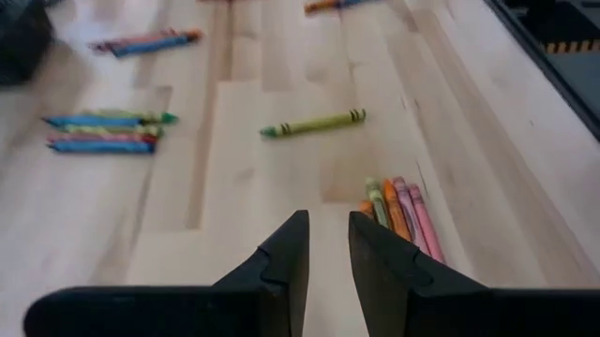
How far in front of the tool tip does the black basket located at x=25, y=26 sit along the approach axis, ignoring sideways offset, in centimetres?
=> Looks like 23.3 centimetres.
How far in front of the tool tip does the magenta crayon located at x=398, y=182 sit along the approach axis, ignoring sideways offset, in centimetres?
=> Looks like 11.0 centimetres.
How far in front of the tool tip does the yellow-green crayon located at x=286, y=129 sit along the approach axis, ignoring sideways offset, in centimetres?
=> Looks like 15.4 centimetres.
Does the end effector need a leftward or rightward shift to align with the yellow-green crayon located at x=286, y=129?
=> Confirmed: left.
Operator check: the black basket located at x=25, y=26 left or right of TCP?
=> My answer: left.
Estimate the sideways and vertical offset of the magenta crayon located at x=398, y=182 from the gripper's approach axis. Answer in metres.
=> It's 0.060 metres right and 0.028 metres down.
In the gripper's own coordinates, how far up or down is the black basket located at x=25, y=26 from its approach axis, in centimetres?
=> Shift 8.9 centimetres up.
